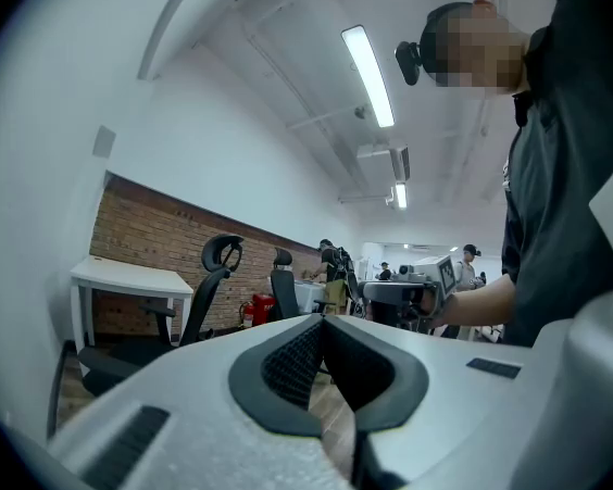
From the camera's viewpoint, is the spot at x=347, y=126 closer in than the spot at x=310, y=154? True or false?
True.

